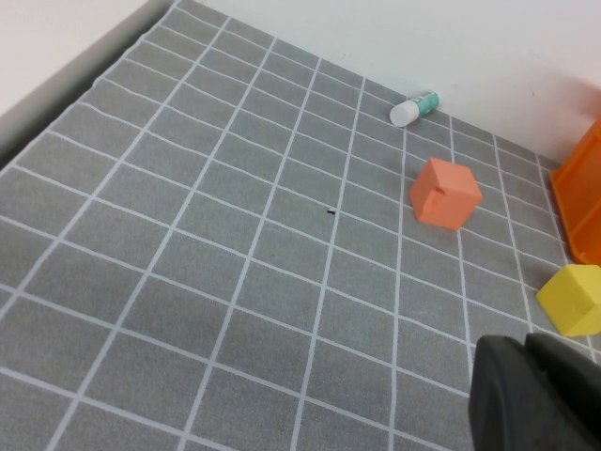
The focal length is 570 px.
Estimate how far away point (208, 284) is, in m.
0.313
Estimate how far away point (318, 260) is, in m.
0.359
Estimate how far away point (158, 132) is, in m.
0.395
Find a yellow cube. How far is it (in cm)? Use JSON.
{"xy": [570, 296], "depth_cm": 38.7}
